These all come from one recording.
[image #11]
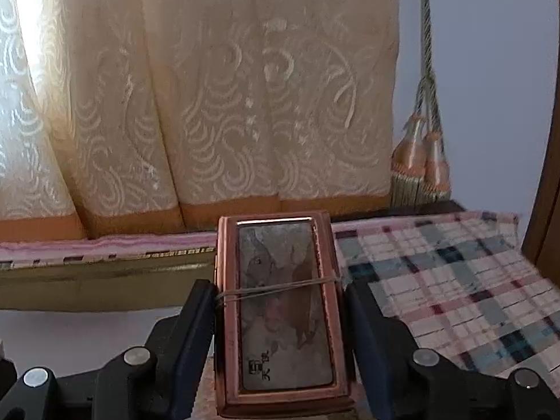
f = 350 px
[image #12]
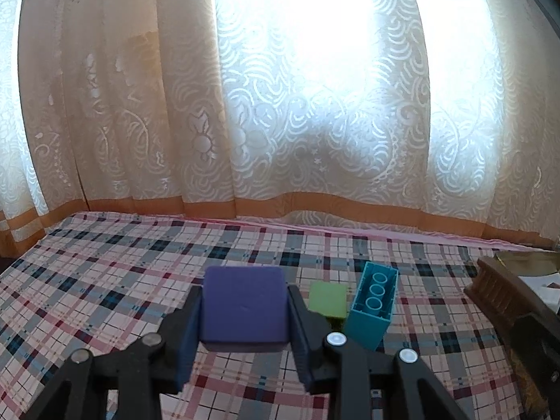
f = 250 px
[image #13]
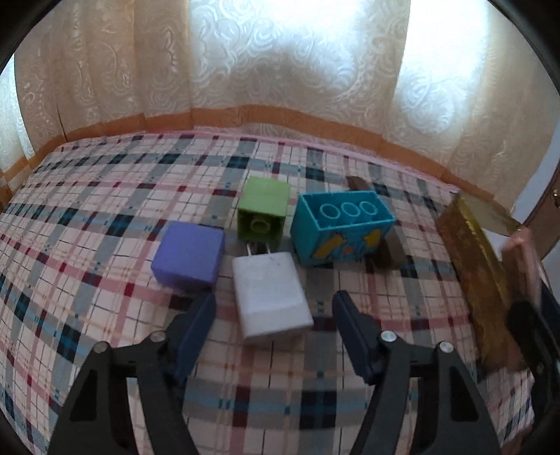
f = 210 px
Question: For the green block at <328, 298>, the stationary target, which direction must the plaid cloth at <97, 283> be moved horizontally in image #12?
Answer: right

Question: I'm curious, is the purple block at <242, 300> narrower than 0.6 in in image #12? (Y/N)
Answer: N

